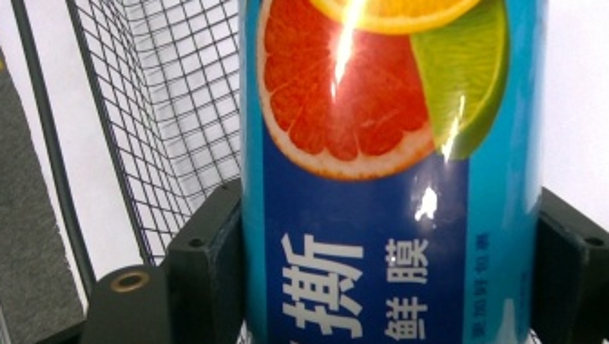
**Question:** Estimate the real-world distance between the tube @ column 386, row 143 and the surface at column 64, row 58. In cm, please.
**Answer:** about 29.8 cm

**Question:** is the surface at column 136, row 236 closer than 30 cm to the camera
Yes or no?
**Answer:** yes

**Question:** What's the depth to the tube @ column 386, row 143 in cm?
**Answer:** about 5.7 cm

**Question:** is the surface at column 42, row 267 more distant from the lens than the surface at column 64, row 58
Yes or no?
**Answer:** yes

**Question:** Tell me which of the surface at column 115, row 297 and the surface at column 115, row 200 is more distant from the lens.
**Answer:** the surface at column 115, row 200

**Question:** Less than 10 cm between the lens and the surface at column 606, row 33? Yes or no?
**Answer:** no

**Question:** Need depth of the surface at column 104, row 265 from the camera. In cm, please.
**Answer:** about 24.9 cm

**Question:** How much is the distance from the surface at column 115, row 297 to the surface at column 606, row 33 in cm?
**Answer:** about 29.0 cm

